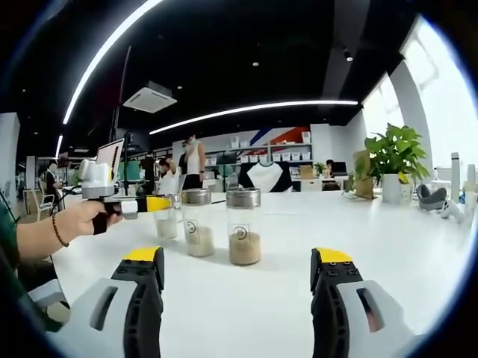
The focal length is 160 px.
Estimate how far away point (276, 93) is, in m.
3.116
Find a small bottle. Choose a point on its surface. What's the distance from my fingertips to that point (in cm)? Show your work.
Where the fingertips would meet: at (250, 244), depth ≈ 12.8 cm
Small bottle: at (243, 201), depth ≈ 22.3 cm
Forward = object depth − fingertip depth = 22.3 − 12.8 = 9.5 cm
Right of the fingertips ≈ -0.3 cm
Down from the fingertips ≈ -2.4 cm
Straight-line distance = √(forward² + right² + down²) = √(9.5² + (-0.3)² + (-2.4)²) = 9.8 cm
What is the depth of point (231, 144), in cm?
508.5
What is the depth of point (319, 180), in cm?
255.6
